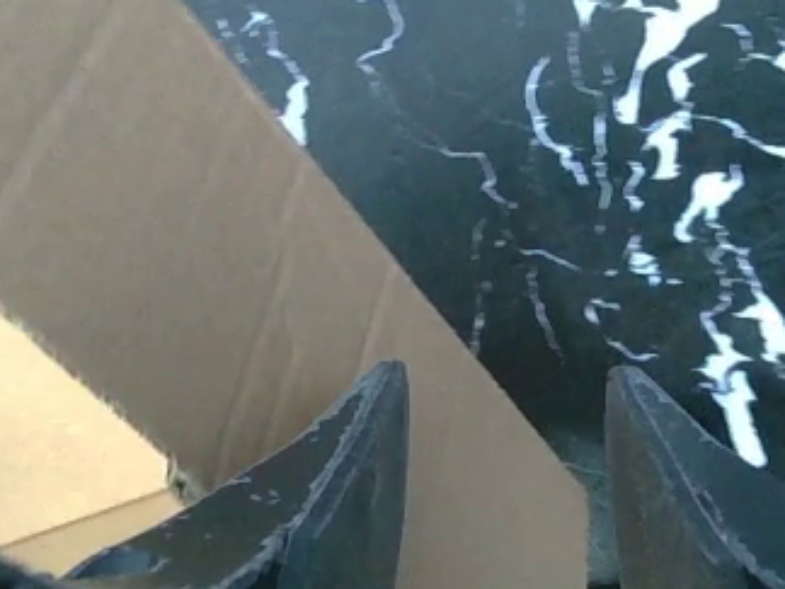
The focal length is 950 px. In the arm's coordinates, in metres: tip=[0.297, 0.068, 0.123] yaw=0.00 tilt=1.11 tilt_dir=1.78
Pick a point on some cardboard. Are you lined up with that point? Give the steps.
Cardboard: at (56, 199)
Spot straight below the gripper: (674, 414)
Gap right in the image ~ -0.044 m
Gap up in the image ~ 0.023 m
Image right, in the arm's axes = (cos(yaw), sin(yaw)) = (cos(0.00), sin(0.00)) = (1.000, 0.000)
Image up, in the arm's axes = (-sin(yaw), cos(yaw)) = (0.000, 1.000)
Move = gap right * image right + gap up * image up = -0.044 * (1.000, 0.000) + 0.023 * (0.000, 1.000) = (-0.044, 0.023) m
New position = tip + move = (0.297, 0.068) + (-0.044, 0.023) = (0.253, 0.091) m
Distance to move = sqrt((-0.044)**2 + 0.023**2) = 0.050 m
Lined up (within 0.02 m)? 0.050 >= 0.02, so no
